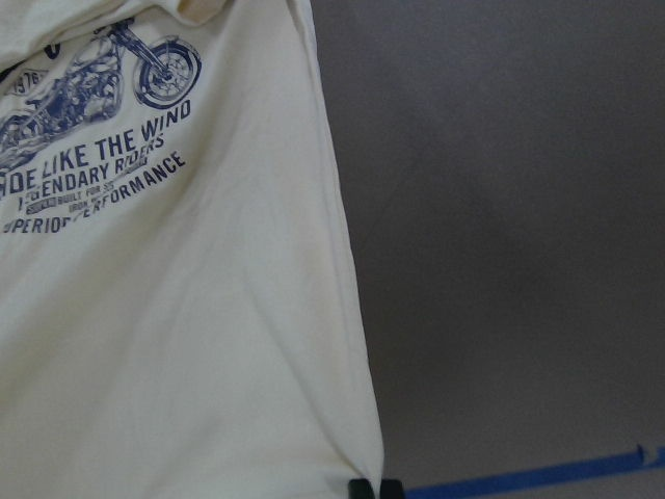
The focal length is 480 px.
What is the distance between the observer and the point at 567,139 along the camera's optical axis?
0.287 meters

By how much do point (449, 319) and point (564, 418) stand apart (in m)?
0.086

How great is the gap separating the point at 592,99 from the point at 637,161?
45 mm

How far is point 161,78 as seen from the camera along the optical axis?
0.329 metres

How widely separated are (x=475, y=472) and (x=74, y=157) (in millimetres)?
337

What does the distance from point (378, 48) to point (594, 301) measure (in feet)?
0.679

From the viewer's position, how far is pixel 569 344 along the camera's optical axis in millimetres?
281

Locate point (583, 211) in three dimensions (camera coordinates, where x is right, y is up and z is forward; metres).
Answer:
(0.147, 0.021, 0.283)

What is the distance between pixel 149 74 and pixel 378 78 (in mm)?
158

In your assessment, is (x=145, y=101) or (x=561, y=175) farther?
(x=145, y=101)

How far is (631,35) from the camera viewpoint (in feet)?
0.928

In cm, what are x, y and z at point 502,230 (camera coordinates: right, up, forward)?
(10.3, 1.1, 29.2)

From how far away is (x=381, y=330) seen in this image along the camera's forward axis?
0.997ft

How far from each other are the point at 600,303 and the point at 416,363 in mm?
113

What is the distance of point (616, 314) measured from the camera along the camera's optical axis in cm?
27.7

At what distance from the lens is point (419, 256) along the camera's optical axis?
302mm

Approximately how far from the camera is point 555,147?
0.289 metres

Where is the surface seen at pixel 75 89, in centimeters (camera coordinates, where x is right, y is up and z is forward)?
(-18.6, 11.3, 34.4)

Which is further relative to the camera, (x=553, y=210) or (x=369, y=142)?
(x=369, y=142)

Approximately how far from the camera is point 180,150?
317 mm

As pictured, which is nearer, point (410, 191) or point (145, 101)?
point (410, 191)
